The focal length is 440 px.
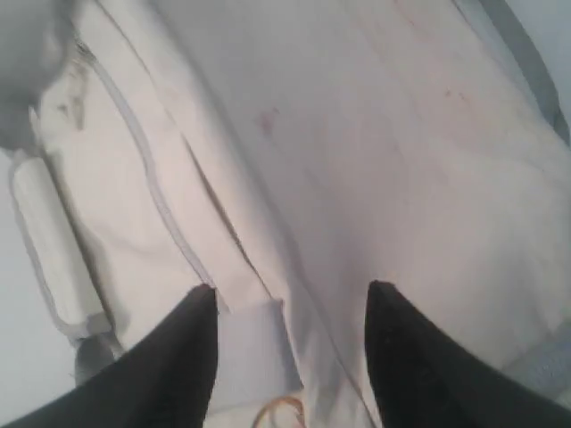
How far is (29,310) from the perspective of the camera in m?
0.29

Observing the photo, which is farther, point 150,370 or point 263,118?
point 263,118

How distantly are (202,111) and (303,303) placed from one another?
11.2 cm

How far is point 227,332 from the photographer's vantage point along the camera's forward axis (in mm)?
218

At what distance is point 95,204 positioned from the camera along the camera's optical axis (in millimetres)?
279

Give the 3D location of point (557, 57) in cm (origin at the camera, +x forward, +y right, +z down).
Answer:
(39.5, 24.3, -12.2)

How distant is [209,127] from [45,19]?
111 mm

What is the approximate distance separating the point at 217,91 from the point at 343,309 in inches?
5.66

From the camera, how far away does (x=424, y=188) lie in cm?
27.6

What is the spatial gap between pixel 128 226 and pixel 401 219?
165 millimetres

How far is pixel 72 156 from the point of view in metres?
0.29

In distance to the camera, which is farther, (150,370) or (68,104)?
(68,104)

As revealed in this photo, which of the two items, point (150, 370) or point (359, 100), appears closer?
point (150, 370)

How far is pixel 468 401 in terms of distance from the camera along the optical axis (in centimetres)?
6.6

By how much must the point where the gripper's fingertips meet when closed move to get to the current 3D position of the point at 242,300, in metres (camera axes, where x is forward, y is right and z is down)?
(0.102, -0.023, 0.021)

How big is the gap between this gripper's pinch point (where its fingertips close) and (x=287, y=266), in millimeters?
106

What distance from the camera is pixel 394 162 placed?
0.917 feet

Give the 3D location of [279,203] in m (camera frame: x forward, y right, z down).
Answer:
(0.250, -0.002, 0.005)

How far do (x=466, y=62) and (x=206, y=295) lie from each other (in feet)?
0.91

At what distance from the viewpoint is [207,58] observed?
259mm

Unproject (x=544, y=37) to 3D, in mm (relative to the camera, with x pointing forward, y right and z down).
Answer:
(397, 233, -140)

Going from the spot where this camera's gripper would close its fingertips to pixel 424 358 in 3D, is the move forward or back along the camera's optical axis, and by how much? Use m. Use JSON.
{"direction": "back", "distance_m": 0.040}

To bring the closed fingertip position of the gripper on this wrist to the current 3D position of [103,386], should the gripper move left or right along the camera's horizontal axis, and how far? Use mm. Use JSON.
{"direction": "left", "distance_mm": 30}

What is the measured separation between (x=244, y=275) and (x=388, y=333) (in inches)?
5.15

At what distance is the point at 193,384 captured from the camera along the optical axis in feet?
0.30
